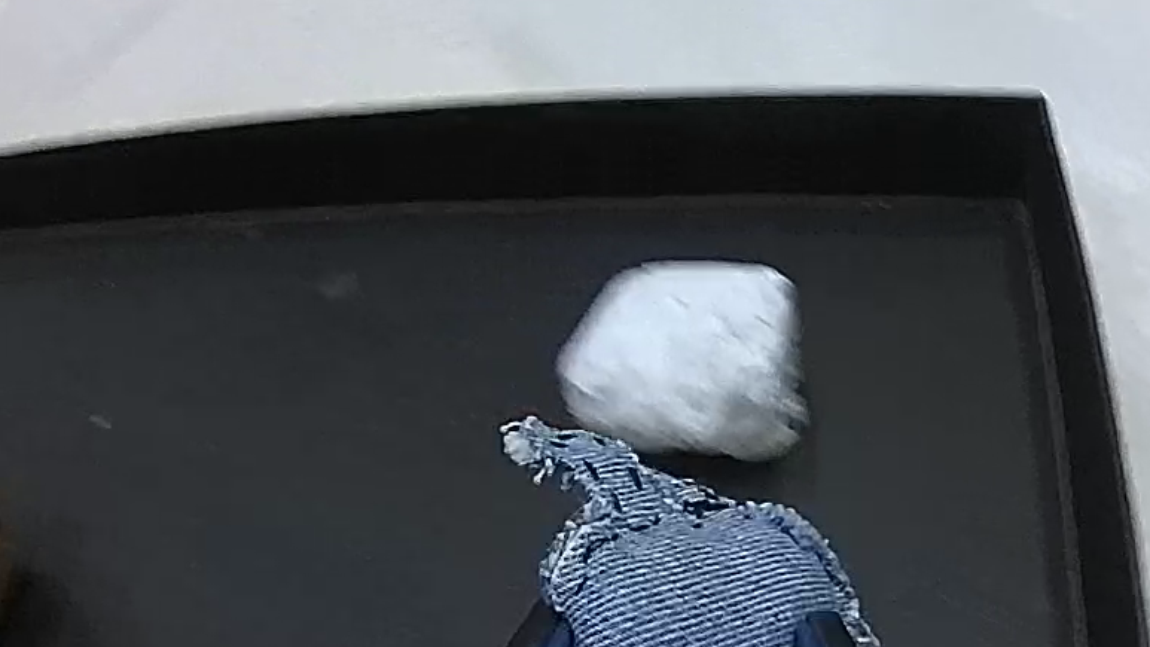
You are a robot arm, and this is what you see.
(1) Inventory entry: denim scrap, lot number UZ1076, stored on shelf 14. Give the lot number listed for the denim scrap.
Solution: The lot number listed for the denim scrap is UZ1076.
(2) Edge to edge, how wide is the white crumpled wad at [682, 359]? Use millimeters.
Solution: 50 mm.
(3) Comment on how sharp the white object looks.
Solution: The white object looks somewhat blurred, with soft, smeared edges.
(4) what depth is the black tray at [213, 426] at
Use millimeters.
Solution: 256 mm.
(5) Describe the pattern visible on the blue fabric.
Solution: The blue fabric has fine, light and dark parallel lines running across it.
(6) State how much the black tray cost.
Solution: I can't tell what the black tray cost from a photo.
